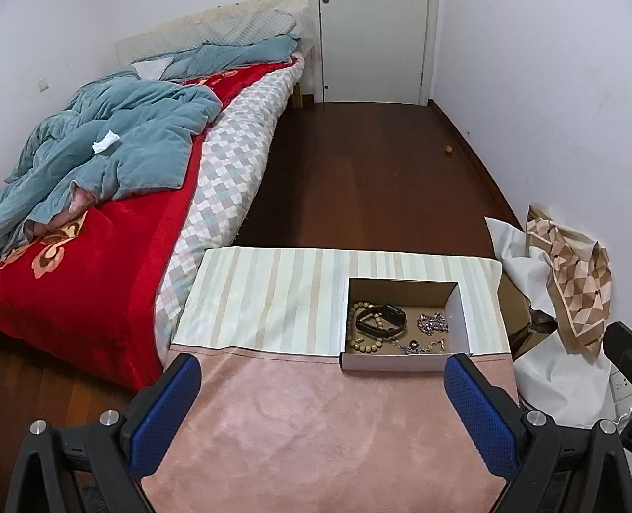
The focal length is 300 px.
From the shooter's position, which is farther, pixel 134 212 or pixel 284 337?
pixel 134 212

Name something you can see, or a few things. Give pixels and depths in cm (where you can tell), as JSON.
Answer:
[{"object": "black strap bracelet", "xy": [378, 320]}, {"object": "wooden bead bracelet", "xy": [362, 344]}, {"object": "shallow white cardboard box", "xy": [460, 313], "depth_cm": 39.6}, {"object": "bed", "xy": [92, 250], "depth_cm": 51.7}, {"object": "pink cloth", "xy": [318, 448], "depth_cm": 34.0}, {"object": "silver chain", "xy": [433, 324]}]

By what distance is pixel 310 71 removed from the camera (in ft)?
6.511

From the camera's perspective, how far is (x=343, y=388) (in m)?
0.396

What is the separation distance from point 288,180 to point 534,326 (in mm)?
1268

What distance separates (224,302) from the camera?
0.499 m

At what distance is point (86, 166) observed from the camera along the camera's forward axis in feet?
2.044

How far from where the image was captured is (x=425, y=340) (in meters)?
0.435

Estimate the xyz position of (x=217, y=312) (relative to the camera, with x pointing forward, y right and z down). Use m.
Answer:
(0.485, -0.171, 0.096)

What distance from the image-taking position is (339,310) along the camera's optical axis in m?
0.480

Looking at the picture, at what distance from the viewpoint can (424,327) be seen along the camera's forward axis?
0.446m

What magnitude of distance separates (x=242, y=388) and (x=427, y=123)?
214.0 cm

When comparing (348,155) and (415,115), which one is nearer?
(348,155)

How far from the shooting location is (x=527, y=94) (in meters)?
0.882

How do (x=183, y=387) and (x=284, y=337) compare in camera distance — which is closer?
(x=183, y=387)

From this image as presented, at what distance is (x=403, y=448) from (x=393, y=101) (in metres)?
2.459

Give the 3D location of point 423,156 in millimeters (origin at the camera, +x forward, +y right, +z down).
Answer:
(1608, 633, -599)

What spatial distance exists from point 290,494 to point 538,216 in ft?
3.624
